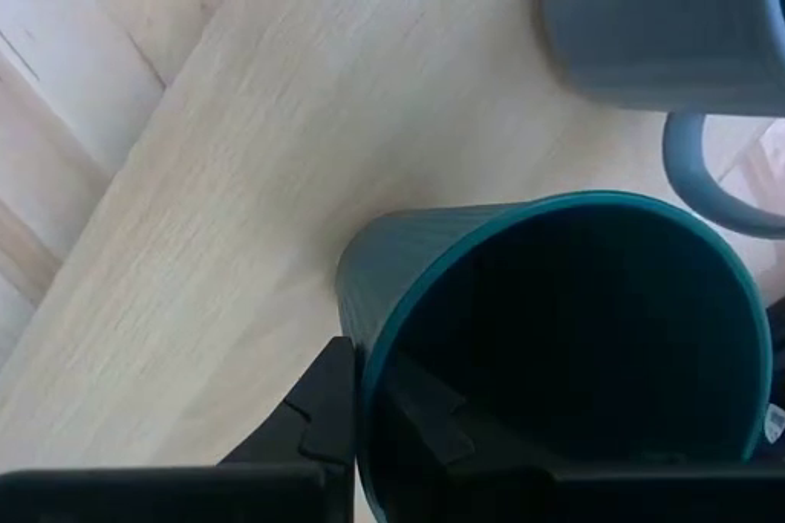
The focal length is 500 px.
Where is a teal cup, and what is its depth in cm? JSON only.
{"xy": [566, 300], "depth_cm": 14.2}
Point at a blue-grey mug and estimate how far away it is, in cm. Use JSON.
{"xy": [689, 58], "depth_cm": 11.8}
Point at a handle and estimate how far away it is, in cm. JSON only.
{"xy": [697, 188], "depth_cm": 16.8}
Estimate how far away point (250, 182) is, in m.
0.183
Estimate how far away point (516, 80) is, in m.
0.180
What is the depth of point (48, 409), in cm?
20.3
